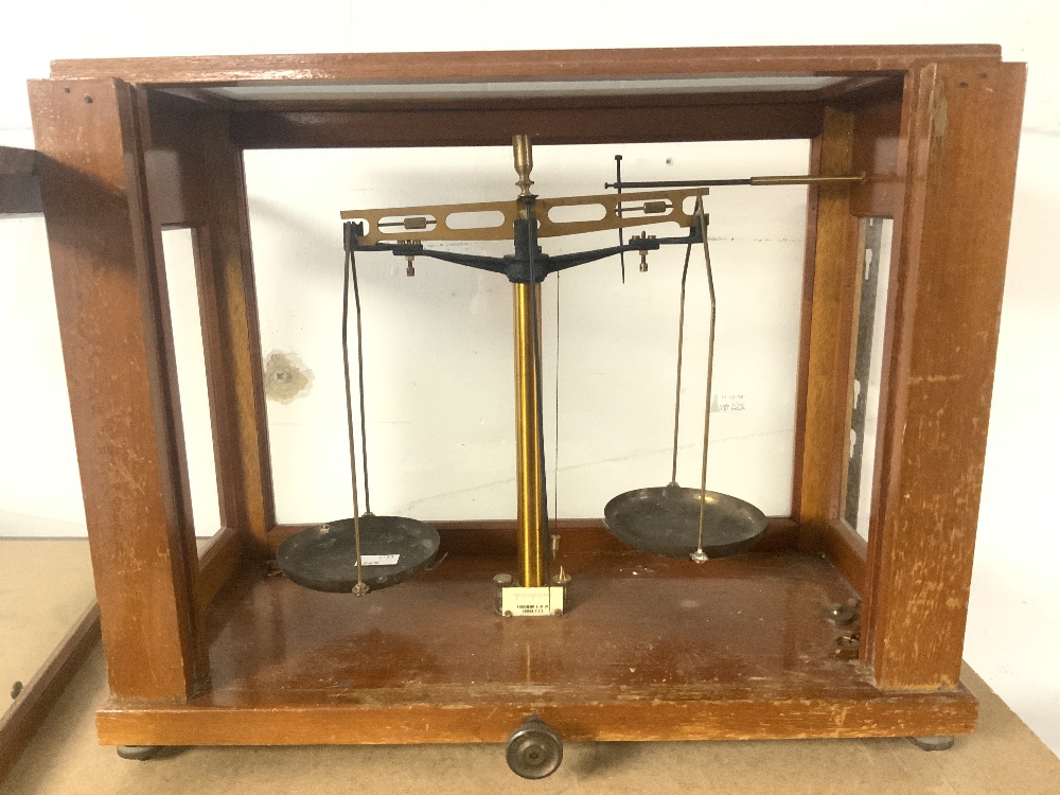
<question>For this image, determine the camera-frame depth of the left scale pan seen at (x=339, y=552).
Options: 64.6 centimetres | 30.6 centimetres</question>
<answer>64.6 centimetres</answer>
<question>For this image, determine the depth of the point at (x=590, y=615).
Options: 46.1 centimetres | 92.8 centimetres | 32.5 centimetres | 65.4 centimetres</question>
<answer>65.4 centimetres</answer>
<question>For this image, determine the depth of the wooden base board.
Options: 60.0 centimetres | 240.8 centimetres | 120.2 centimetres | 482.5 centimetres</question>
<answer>60.0 centimetres</answer>
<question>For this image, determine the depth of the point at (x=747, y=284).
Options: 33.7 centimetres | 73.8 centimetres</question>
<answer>73.8 centimetres</answer>
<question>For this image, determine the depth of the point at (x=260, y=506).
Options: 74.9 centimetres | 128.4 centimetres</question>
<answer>74.9 centimetres</answer>
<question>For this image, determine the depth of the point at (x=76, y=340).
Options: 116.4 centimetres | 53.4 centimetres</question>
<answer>53.4 centimetres</answer>
